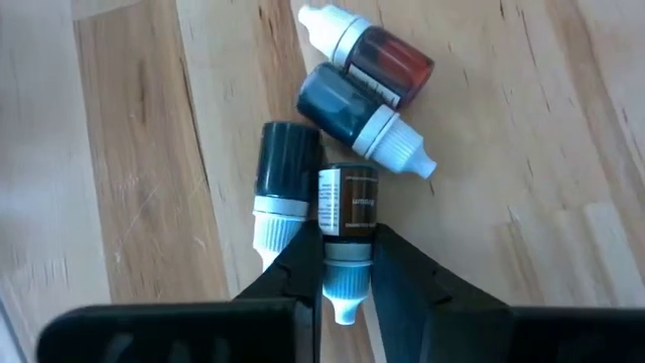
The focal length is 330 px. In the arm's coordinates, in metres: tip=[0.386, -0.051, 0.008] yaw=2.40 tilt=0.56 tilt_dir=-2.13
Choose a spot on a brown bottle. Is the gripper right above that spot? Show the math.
Brown bottle: at (348, 216)
Going straight down, the gripper lands at: (355, 241)
Gap right in the image ≈ -0.001 m
Gap up in the image ≈ 0.006 m
Image right, in the arm's axes = (cos(yaw), sin(yaw)) = (cos(2.40), sin(2.40)) = (-0.737, 0.675)
Image up, in the arm's axes = (-sin(yaw), cos(yaw)) = (-0.675, -0.737)
Move = gap right × image right + gap up × image up = -0.001 × (-0.737, 0.675) + 0.006 × (-0.675, -0.737) = (-0.003, -0.005) m
New position = tip + move = (0.386, -0.051) + (-0.003, -0.005) = (0.383, -0.056) m
Length of the move = √((-0.003)² + (-0.005)²) = 0.006 m
Lined up (within 0.02 m)? 0.006 < 0.02, so yes
